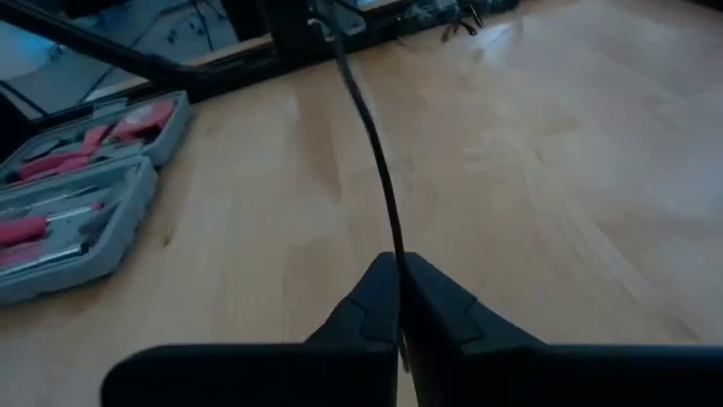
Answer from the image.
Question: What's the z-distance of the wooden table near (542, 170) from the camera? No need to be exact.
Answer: 229 millimetres

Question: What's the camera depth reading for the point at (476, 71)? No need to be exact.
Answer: 333 millimetres

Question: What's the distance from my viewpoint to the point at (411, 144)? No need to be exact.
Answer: 280 millimetres

